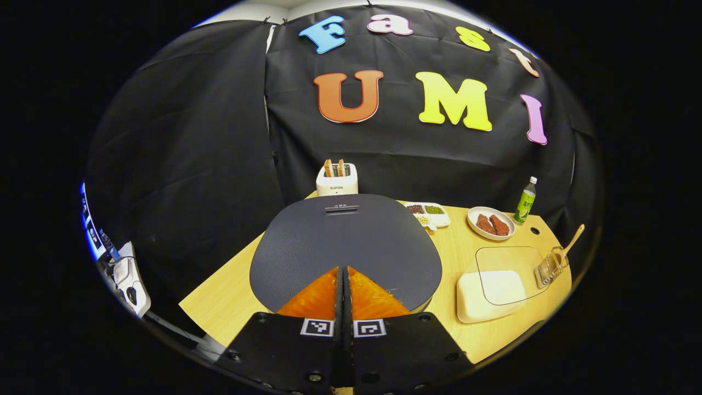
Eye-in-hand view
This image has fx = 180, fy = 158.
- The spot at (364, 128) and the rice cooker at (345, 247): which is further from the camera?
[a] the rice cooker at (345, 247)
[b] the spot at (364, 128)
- [b]
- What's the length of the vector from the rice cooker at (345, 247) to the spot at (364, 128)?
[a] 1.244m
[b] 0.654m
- [b]
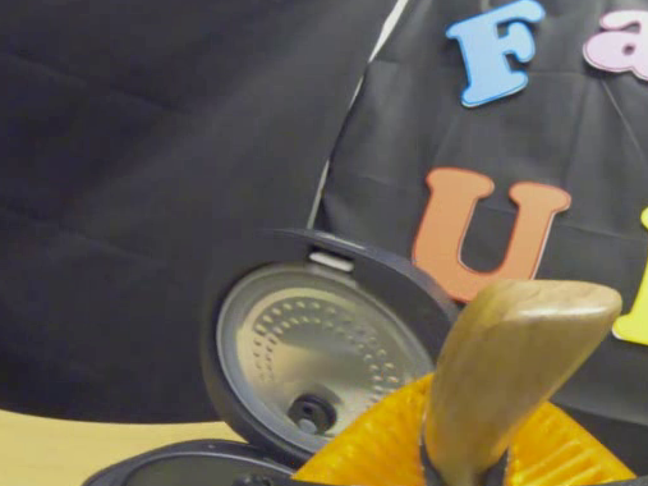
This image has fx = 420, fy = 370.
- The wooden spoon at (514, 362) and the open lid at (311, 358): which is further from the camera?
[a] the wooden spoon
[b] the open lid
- [b]
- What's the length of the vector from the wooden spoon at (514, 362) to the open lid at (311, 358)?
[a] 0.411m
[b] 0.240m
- [b]
